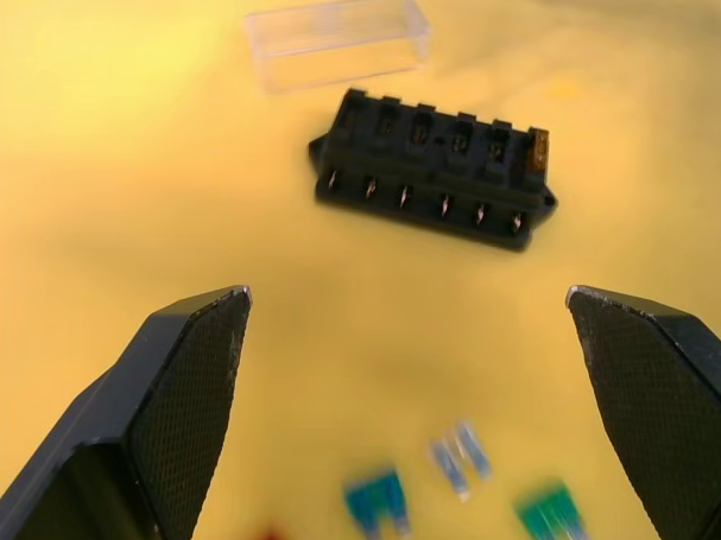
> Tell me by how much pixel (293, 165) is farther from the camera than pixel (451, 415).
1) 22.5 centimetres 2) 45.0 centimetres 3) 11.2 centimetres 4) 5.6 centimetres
4) 5.6 centimetres
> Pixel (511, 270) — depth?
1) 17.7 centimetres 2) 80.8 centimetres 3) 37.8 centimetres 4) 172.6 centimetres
1) 17.7 centimetres
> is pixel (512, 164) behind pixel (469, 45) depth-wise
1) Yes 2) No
2) No
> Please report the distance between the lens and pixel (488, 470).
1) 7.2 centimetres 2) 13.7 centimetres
2) 13.7 centimetres
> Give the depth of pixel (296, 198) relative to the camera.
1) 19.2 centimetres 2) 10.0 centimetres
1) 19.2 centimetres
